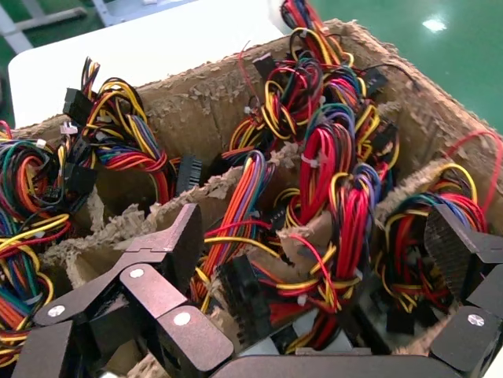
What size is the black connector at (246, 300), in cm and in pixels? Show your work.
Physical span ≈ 5.5 cm
Endpoints: (232, 259), (260, 339)
Apparent span = √((260 − 232)² + (339 − 259)²) = 85 px
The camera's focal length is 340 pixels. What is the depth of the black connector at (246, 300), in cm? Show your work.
Depth = focal length × physical span / apparent span = 340 × 5.5 / 85 = 22.0 cm
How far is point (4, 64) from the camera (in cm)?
171.7
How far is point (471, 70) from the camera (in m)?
1.57
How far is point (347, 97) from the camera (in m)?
0.23
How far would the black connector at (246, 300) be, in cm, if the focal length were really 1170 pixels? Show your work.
Depth = focal length × physical span / apparent span = 1170 × 5.5 / 85 = 75.7 cm
